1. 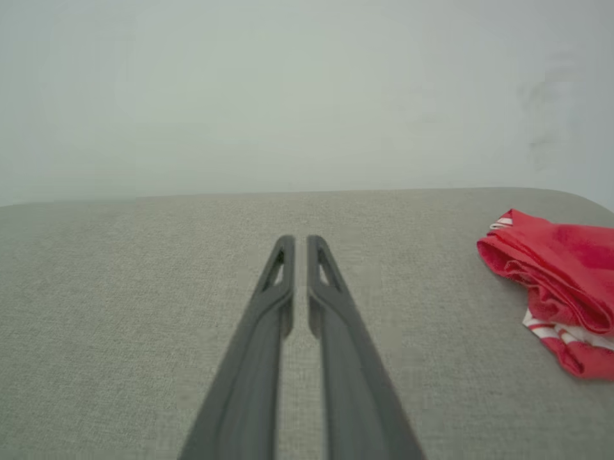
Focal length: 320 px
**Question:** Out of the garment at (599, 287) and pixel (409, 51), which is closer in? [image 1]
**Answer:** The garment at (599, 287).

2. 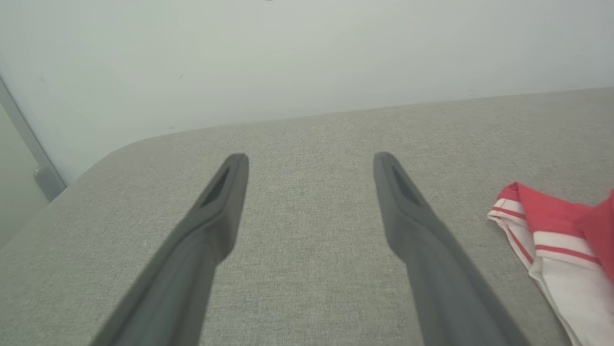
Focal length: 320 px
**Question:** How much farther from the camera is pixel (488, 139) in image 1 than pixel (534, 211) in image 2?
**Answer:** 363 millimeters.

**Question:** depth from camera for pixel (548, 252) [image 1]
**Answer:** 248 millimeters.

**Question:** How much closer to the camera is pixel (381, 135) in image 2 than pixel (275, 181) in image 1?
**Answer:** 277 millimeters.

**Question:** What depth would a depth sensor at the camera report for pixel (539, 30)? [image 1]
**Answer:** 490 millimeters.

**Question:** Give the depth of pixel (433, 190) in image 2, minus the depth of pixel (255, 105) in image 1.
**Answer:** -305 millimeters.

